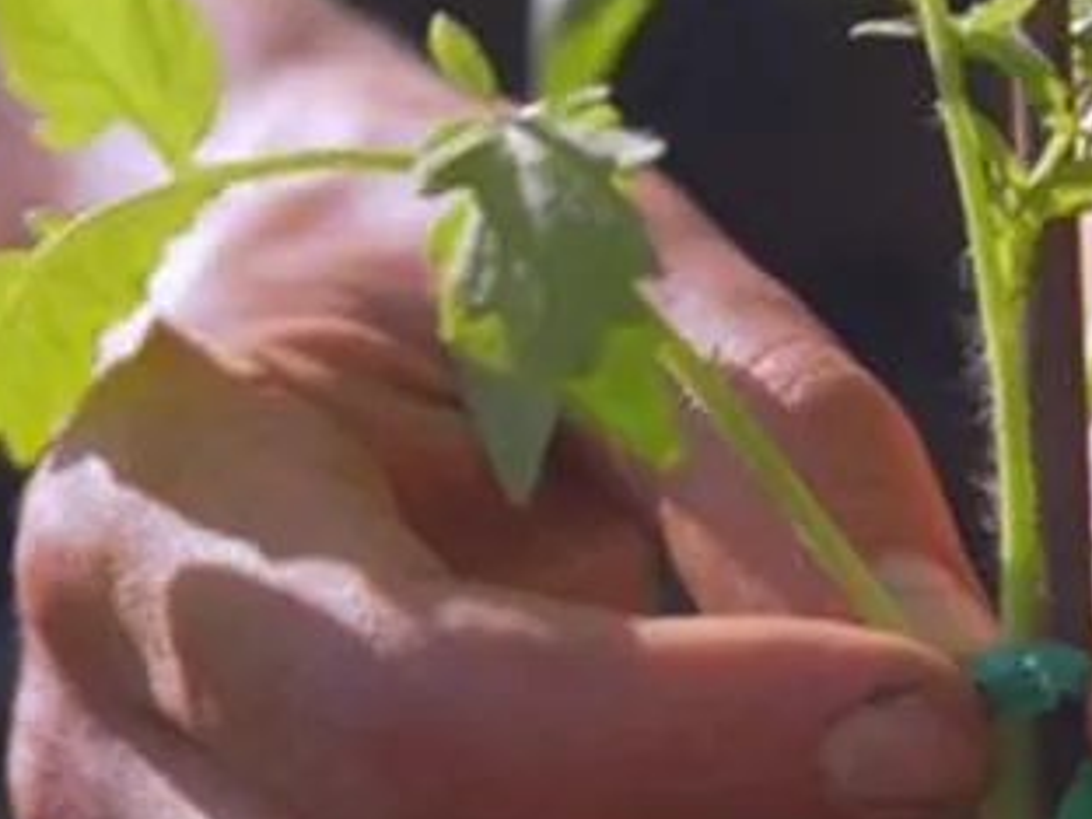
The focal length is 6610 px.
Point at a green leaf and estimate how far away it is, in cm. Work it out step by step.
Position in the image: (551, 281)
Edge pixels: (526, 110), (530, 495)
Apparent size = √((530 − 526)² + (495 − 110)²) = 385 px
Actual size ≈ 3.1 cm
Distance = focal length × actual size / apparent size = 6610 × 3.1 / 385 = 53.2 cm
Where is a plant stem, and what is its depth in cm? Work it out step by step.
Position in the image: (782, 484)
Edge pixels: (659, 320), (908, 635)
Apparent size = √((908 − 659)² + (635 − 320)²) = 402 px
Actual size ≈ 3.4 cm
Distance = focal length × actual size / apparent size = 6610 × 3.4 / 402 = 55.9 cm
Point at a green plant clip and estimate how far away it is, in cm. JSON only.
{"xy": [1037, 698], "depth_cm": 56.7}
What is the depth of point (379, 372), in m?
0.667
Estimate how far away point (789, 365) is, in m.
0.644
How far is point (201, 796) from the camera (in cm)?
65.6
